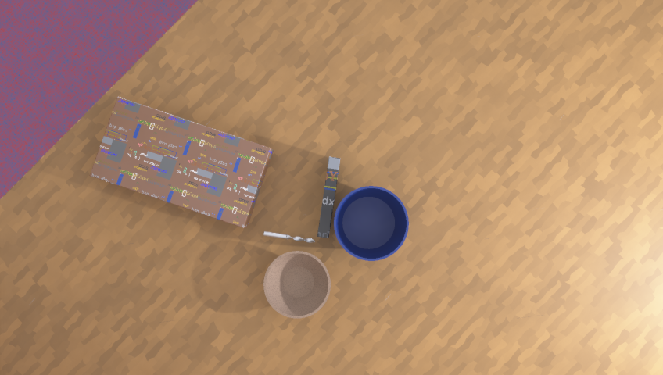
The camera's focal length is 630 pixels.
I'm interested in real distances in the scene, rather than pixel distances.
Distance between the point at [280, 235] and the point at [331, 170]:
0.11 meters
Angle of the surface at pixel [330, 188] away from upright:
90°
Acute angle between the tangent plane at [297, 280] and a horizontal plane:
0°
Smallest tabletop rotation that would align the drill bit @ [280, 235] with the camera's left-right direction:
9°
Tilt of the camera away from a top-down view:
3°
